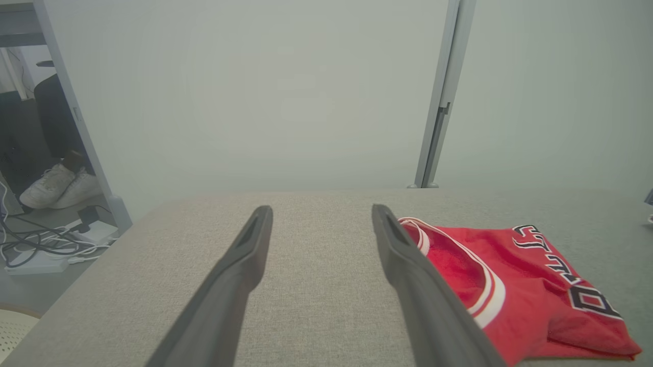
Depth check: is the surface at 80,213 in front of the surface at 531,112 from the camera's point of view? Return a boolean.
false
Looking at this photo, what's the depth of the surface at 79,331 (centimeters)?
approximately 23.7 centimetres
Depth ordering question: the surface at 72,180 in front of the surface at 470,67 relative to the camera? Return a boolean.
false
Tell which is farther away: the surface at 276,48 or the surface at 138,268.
the surface at 276,48
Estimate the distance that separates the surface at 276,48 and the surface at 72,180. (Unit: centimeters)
approximately 128.9 centimetres
